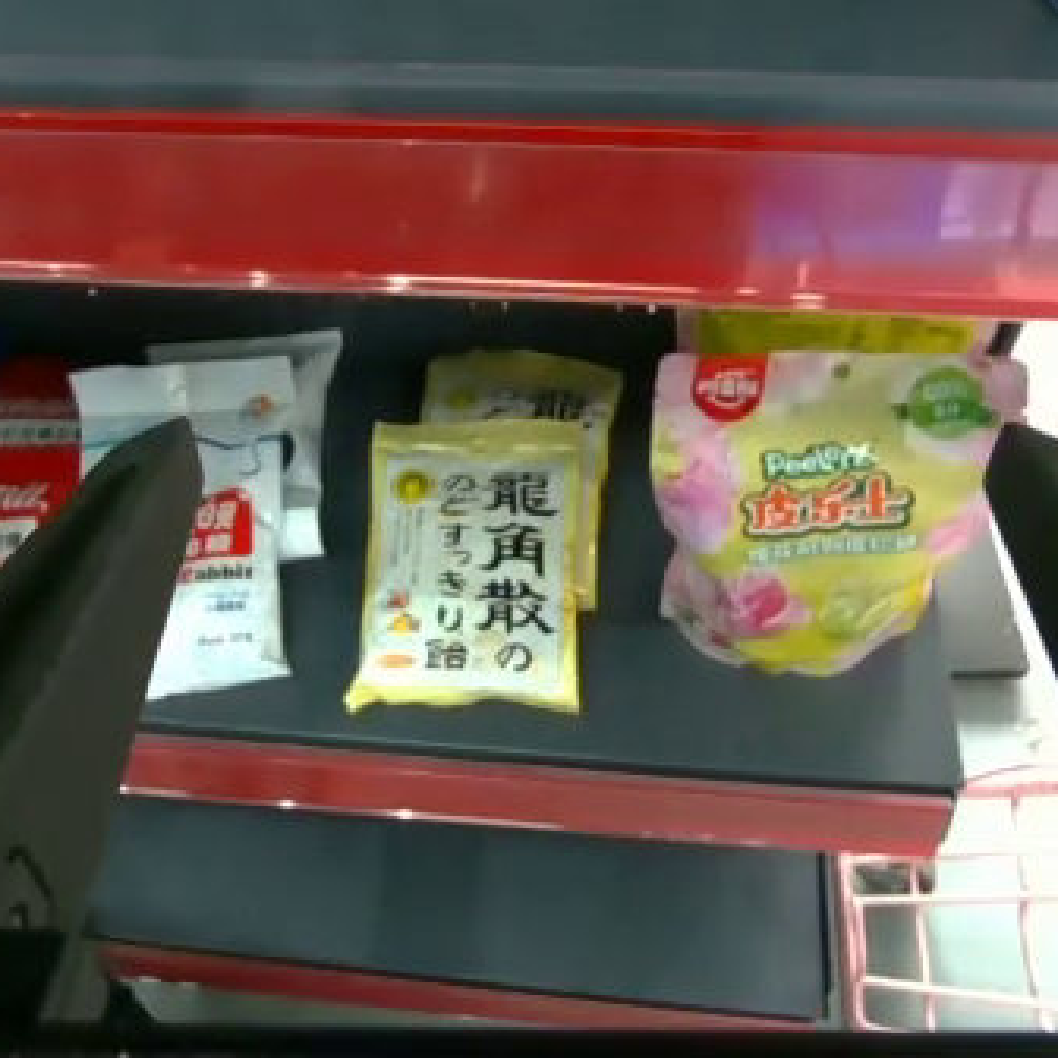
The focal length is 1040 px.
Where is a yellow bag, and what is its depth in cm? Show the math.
Location: (473, 568)
Edge pixels: (369, 565), (577, 565)
Apparent size = 577 - 369 = 208 px
Actual size ≈ 12.4 cm
Depth = focal length · actual size / apparent size = 1040 · 12.4 / 208 = 62.0 cm
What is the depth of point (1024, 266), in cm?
22.8
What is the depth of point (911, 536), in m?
0.507
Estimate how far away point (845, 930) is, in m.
0.868
